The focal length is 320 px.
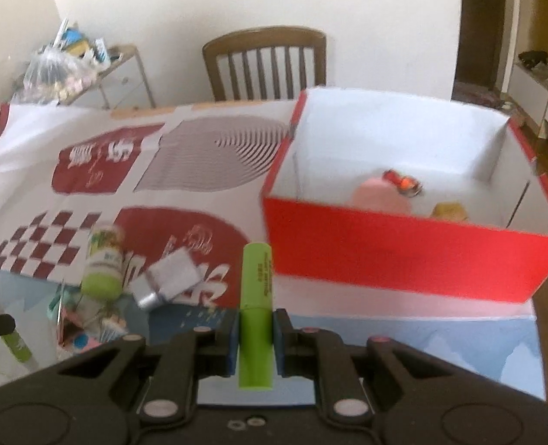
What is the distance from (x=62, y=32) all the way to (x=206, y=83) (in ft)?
2.22

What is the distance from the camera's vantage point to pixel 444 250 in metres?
0.23

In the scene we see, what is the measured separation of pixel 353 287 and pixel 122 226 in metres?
0.30

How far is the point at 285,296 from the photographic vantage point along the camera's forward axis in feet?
1.01

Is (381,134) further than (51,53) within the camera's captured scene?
No

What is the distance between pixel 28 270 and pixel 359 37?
121.7 cm

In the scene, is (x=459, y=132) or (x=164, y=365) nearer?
(x=164, y=365)

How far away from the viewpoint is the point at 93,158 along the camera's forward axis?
0.54 m

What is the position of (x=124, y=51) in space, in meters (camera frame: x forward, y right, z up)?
(1.094, -0.601, 0.716)

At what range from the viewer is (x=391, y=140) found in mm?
402

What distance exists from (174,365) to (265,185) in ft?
0.66

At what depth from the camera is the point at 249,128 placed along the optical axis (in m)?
0.52

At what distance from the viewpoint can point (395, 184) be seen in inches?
14.93

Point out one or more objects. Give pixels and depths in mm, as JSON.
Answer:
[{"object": "green highlighter", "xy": [258, 291], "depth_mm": 143}, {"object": "red box", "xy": [416, 257], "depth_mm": 250}, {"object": "paper sheet", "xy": [26, 188], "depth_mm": 518}]

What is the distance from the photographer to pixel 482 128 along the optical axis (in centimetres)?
34.5

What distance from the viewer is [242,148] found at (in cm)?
48.5

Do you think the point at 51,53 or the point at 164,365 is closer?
the point at 164,365

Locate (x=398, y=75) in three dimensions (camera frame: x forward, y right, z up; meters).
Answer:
(1.114, 0.495, 0.585)
